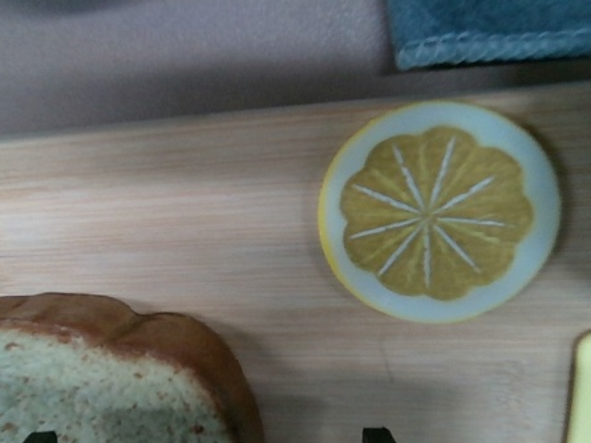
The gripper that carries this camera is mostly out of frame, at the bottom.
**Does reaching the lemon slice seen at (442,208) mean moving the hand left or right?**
Right.

